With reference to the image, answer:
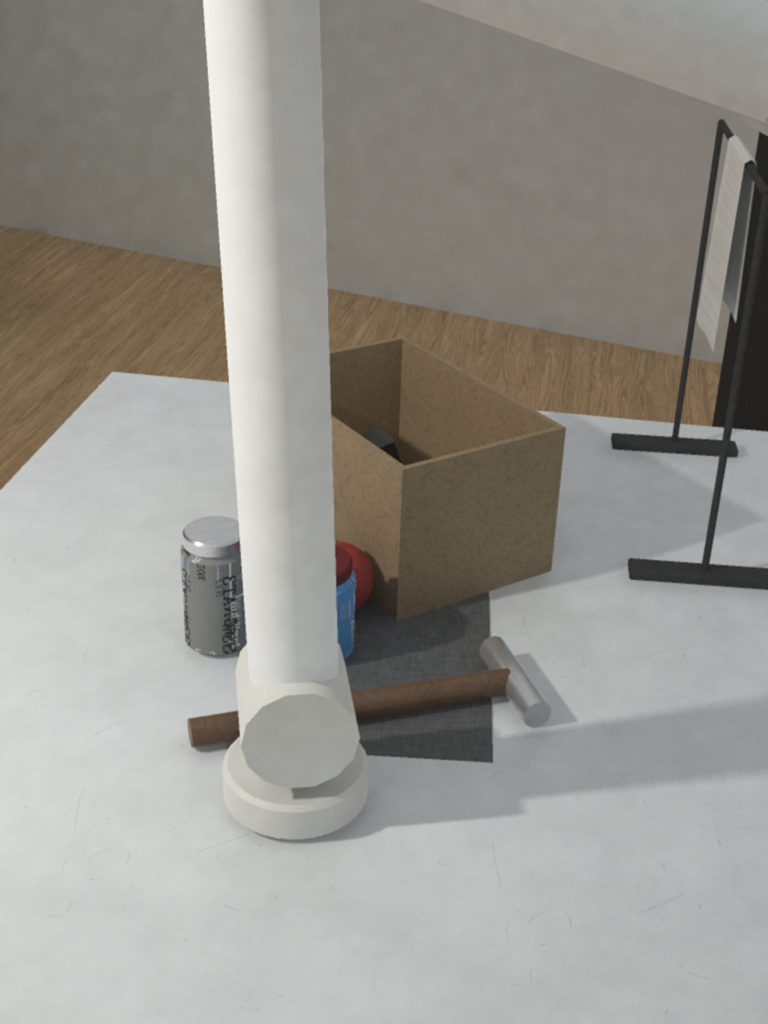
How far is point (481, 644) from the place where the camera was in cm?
124.7

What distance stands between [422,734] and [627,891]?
239 mm

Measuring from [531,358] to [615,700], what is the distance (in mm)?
2692

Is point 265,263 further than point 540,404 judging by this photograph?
No

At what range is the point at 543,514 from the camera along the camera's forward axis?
4.490 feet

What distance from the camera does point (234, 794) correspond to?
3.388 ft

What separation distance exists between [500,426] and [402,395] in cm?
19.4

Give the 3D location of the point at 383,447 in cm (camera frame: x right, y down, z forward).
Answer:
(-0.1, -6.9, 140.4)

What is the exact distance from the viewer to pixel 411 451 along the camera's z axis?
1588 mm

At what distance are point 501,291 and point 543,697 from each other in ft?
9.863

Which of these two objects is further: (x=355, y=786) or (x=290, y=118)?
(x=355, y=786)

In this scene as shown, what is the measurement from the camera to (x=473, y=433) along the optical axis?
146.6 cm

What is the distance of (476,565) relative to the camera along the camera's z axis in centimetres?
134.5

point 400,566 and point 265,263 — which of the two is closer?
point 265,263

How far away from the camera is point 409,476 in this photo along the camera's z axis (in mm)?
1243

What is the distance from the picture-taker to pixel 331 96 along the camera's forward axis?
4.040 m

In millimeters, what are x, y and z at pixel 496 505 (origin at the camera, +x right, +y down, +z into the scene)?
(114, -7, 1324)
